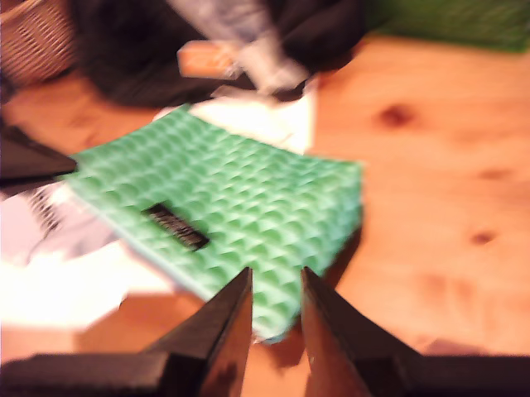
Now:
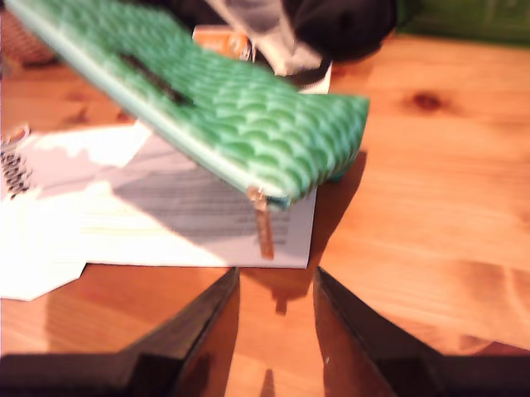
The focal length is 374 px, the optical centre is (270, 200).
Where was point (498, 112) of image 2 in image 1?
[456, 126]
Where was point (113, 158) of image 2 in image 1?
hidden
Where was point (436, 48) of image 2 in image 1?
[406, 53]
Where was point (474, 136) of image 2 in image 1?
[434, 152]
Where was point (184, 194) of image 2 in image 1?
hidden
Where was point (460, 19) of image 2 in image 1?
[426, 26]
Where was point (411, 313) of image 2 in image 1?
[379, 320]
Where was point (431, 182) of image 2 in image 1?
[397, 201]
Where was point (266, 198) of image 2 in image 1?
moved
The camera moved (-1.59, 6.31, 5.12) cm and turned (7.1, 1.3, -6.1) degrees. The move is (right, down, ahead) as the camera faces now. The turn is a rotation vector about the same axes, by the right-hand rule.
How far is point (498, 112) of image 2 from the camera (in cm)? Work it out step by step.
Match in image 1: (456, 126)
Lens distortion: small
With the camera's turn undone = (456, 126) rotated by (-7.1, -1.3, 6.1) degrees = (447, 193)
Parallax in y = 193 - 112 = 81 px
Pixels from centre = 193 - 200 = -7 px
Depth = (focal length × move down - pixels from centre × move ahead) / parallax = (374 × 6.31 - (-7) × 5.12) / 81 = (2359.94 - (-35.84)) / 81 = 2395.78 / 81 = 29.6 cm
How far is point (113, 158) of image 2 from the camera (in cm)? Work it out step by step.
Match in image 1: hidden, so can't triangulate
Estimated depth ≈ 37.1 cm
